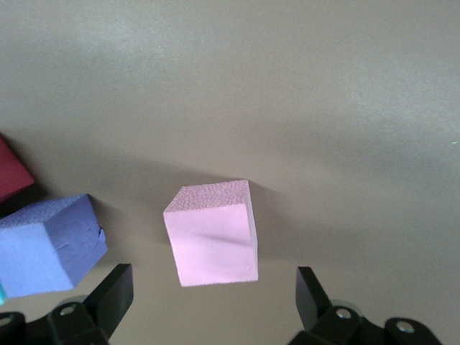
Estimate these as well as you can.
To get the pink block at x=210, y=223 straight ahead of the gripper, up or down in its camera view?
Up.

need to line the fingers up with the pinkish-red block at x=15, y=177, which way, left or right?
Left.

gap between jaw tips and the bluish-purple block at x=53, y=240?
5.5 inches.

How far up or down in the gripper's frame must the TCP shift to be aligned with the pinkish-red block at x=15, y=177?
2.1 inches up.

